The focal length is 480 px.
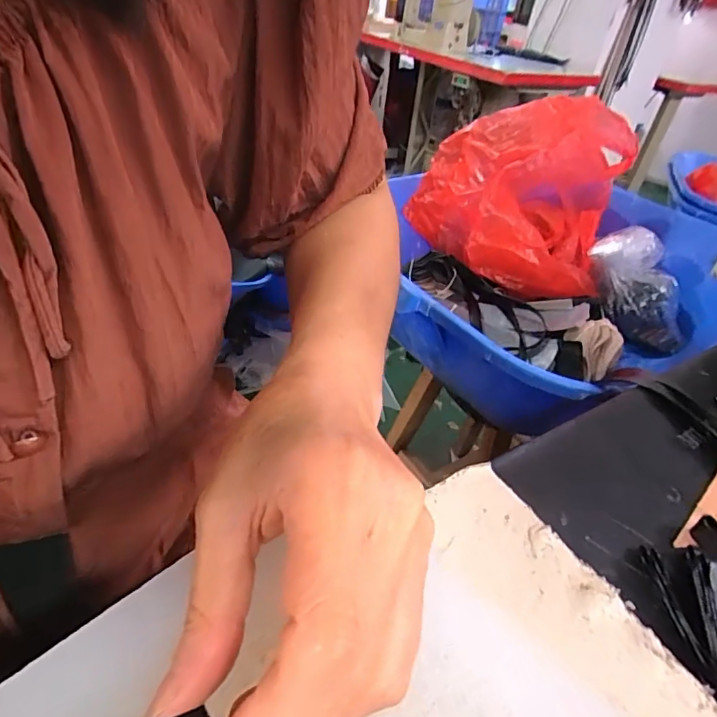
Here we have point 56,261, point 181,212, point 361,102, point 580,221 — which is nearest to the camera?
point 56,261

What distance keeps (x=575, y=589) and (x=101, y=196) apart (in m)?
0.247

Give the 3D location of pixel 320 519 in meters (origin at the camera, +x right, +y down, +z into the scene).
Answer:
(-0.009, 0.038, 0.115)

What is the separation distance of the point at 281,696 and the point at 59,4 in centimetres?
19.5

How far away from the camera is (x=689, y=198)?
48.10 inches

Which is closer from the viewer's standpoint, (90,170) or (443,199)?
(90,170)

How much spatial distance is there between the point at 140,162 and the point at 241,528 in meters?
0.138

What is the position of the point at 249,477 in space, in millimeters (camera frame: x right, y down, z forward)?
(-34, 37, 151)

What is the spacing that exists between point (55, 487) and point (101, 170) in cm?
12.7

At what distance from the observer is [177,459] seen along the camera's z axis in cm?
30.9

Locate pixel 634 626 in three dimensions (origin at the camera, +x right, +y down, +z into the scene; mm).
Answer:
(114, 111, 201)

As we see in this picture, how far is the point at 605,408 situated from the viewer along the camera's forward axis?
0.363 meters

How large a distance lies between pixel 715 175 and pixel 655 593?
1589mm

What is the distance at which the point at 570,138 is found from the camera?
2.252 ft

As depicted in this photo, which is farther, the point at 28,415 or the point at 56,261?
the point at 28,415

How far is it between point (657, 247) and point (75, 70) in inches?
31.38

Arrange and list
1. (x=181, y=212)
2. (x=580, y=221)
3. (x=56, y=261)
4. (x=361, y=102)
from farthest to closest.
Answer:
1. (x=580, y=221)
2. (x=361, y=102)
3. (x=181, y=212)
4. (x=56, y=261)

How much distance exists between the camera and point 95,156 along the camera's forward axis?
6.53 inches

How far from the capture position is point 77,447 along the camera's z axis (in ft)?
0.657

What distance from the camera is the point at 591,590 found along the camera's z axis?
20.9 cm

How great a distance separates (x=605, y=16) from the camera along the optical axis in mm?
1923

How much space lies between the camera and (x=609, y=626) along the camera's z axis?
0.200 meters

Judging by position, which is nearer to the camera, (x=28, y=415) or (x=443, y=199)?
(x=28, y=415)
